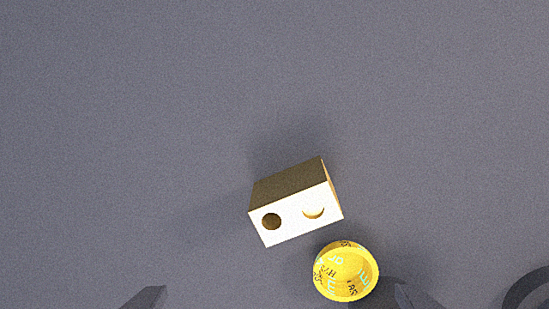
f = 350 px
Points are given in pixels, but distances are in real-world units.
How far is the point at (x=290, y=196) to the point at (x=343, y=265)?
0.115 m
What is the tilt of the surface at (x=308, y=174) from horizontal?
90°
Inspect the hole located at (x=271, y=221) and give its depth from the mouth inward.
0.022 m
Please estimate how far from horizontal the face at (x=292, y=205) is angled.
0°
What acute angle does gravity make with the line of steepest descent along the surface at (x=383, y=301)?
1°
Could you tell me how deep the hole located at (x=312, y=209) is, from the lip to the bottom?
0.005 m
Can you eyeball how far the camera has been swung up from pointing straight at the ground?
19°
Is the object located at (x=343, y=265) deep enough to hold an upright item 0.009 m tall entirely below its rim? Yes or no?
Yes
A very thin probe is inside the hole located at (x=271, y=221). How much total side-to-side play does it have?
0.014 m
